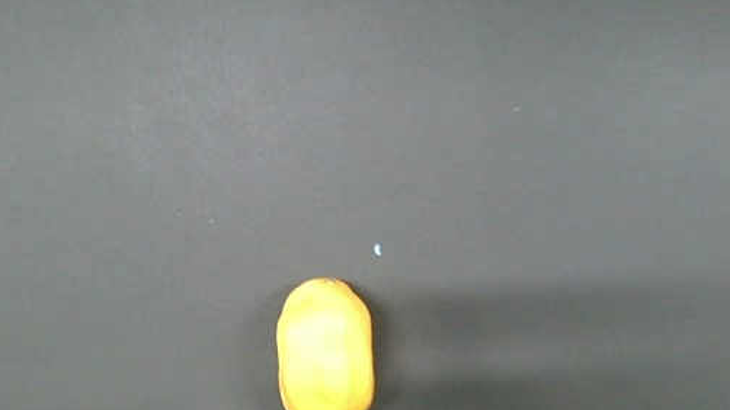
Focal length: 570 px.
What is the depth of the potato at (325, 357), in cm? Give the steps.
Actual size: about 5.5 cm
Edge pixels: (278, 360), (374, 355)
Size in pixels = sqrt((374 - 278)^2 + (360 - 355)^2) = 96 px
Depth = focal length * actual size / size in pixels = 570 * 5.5 / 96 = 32.7 cm
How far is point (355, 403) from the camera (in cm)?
32.0
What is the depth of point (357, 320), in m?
0.320
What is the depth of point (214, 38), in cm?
34.6
